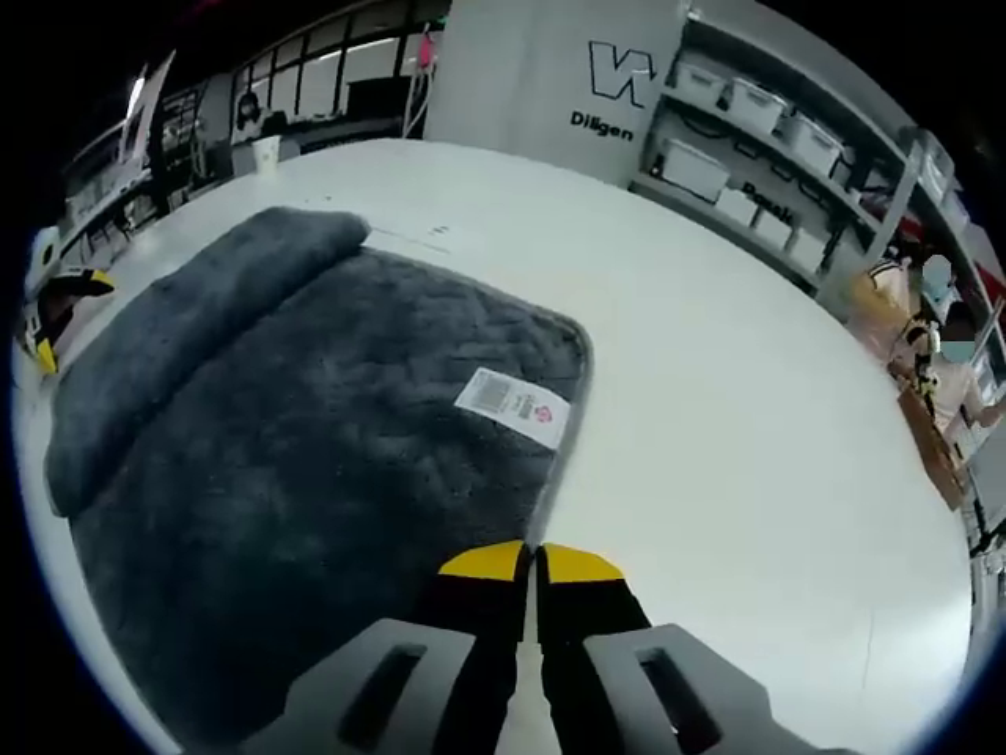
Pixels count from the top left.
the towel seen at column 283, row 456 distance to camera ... 4.6 inches
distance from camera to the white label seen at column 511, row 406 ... 6.3 inches
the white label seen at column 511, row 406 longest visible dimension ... 2.1 inches
